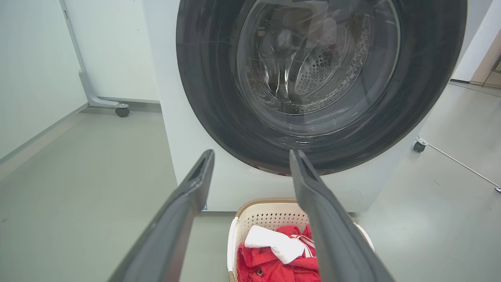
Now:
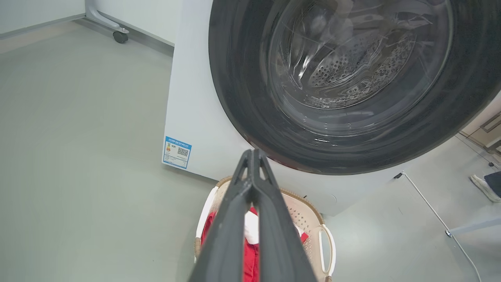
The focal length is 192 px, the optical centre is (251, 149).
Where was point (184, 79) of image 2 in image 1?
[178, 131]
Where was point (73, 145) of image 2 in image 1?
[104, 219]
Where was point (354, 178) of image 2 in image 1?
[369, 165]
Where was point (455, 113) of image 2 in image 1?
[435, 71]
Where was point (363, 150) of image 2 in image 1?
[363, 136]
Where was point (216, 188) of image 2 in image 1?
[236, 218]
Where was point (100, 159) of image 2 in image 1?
[130, 224]
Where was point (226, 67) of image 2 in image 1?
[207, 109]
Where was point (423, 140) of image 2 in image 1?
[417, 106]
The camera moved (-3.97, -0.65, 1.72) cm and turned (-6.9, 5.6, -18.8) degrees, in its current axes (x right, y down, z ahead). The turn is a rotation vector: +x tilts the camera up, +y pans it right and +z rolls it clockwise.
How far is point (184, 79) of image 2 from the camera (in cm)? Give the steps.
Same point in image 1: (178, 131)
Lens distortion: small
Corrected for the turn = (178, 131) rotated by (6.9, -5.6, 18.8) degrees = (168, 79)
Shift in x = 168 - 184 = -16 px
Pixels from centre = 168 - 251 = -83 px
Depth = (focal length * move right - pixels from centre * move ahead) / shift = (192 * (-3.97) - (-83) * 1.72) / (-16) = (-762.24 - (-142.76)) / (-16) = -619.48 / (-16) = 38.7 cm
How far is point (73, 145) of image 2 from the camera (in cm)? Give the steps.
Same point in image 1: (104, 219)
Lens distortion: too large to triangulate
Estimated depth: about 51.5 cm
